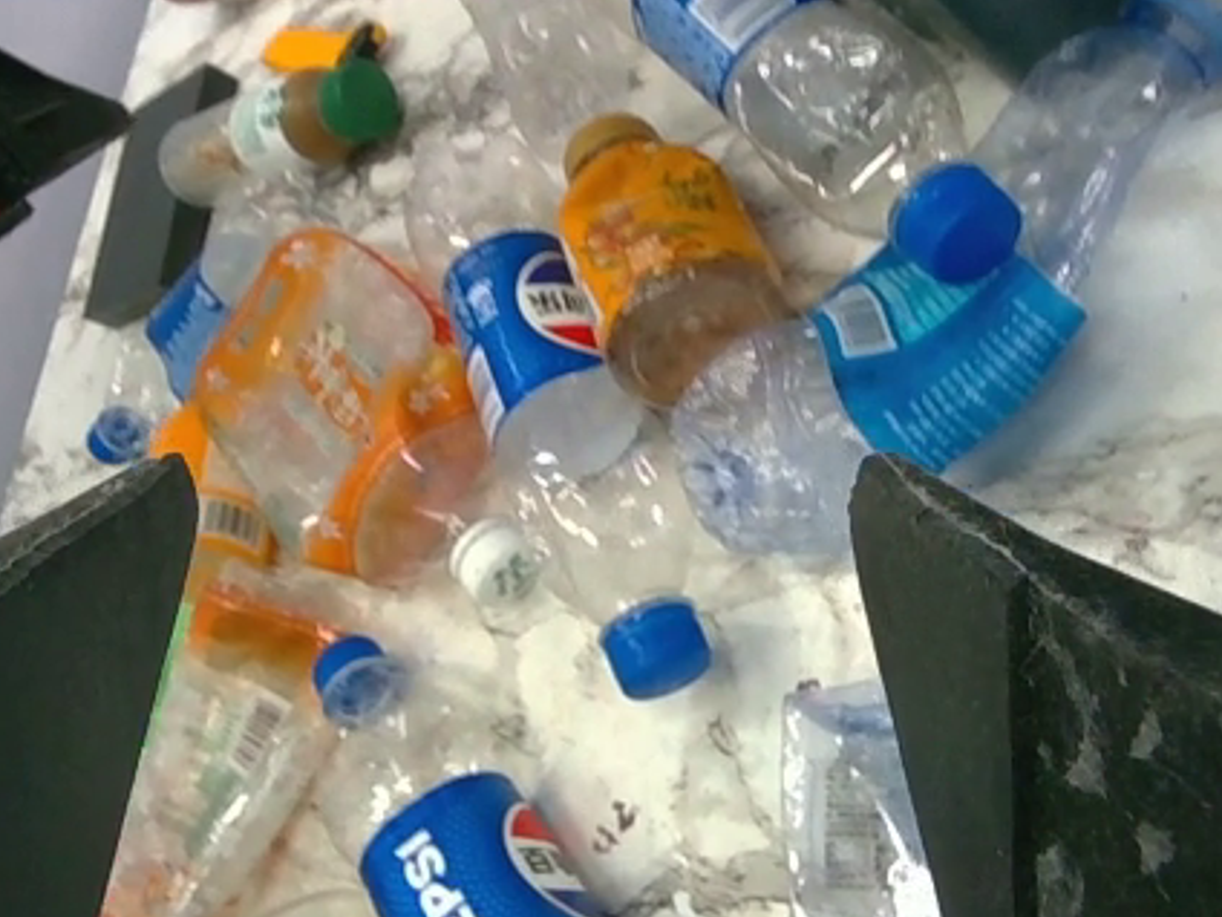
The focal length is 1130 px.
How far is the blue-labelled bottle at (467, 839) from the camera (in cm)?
34.8
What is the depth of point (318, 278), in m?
0.502
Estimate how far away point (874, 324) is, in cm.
32.7
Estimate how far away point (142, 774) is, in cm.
49.0
